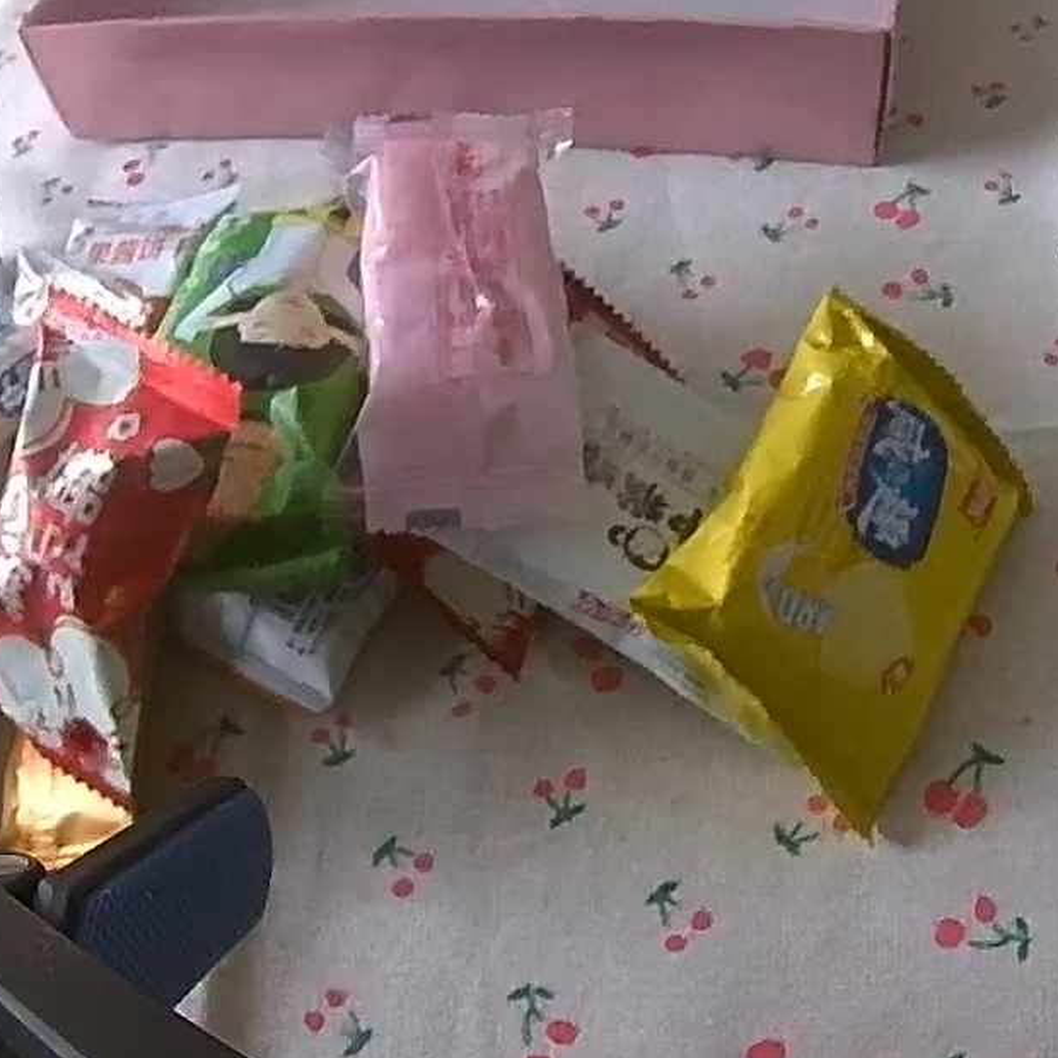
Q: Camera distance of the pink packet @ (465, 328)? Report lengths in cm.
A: 22.7 cm.
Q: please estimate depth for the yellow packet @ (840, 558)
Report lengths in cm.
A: 22.6 cm.
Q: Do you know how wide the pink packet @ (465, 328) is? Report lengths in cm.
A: 3.7 cm.
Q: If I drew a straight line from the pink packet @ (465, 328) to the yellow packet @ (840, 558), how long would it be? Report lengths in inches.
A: 3.1 in.
